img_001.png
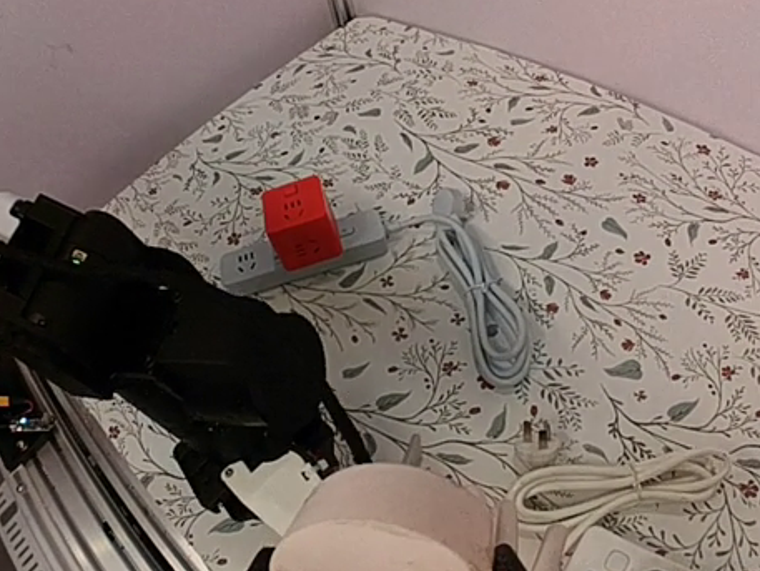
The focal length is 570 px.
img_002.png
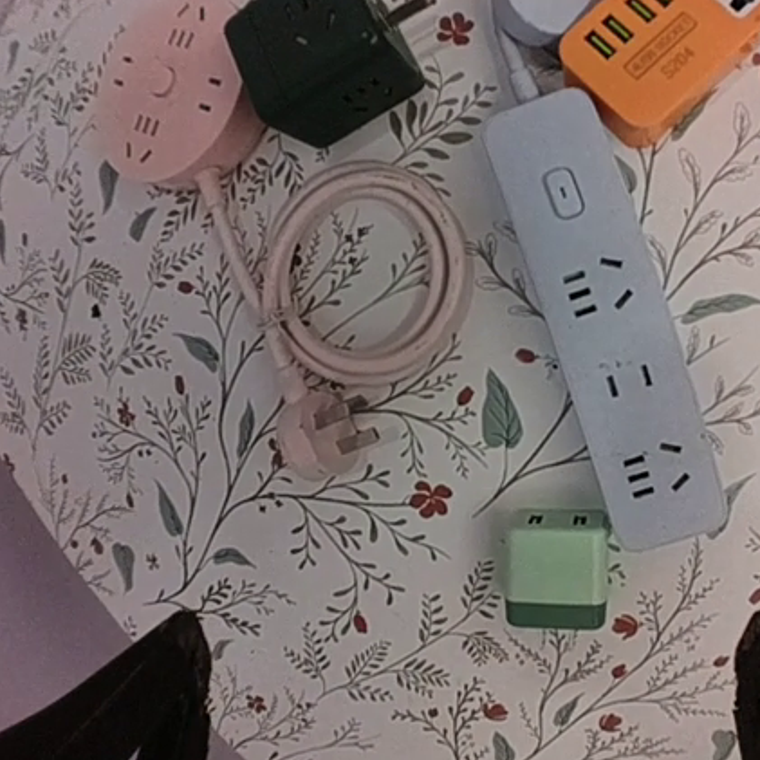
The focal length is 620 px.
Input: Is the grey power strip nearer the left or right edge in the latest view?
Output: Right
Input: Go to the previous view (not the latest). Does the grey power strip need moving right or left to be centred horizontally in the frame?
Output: Right
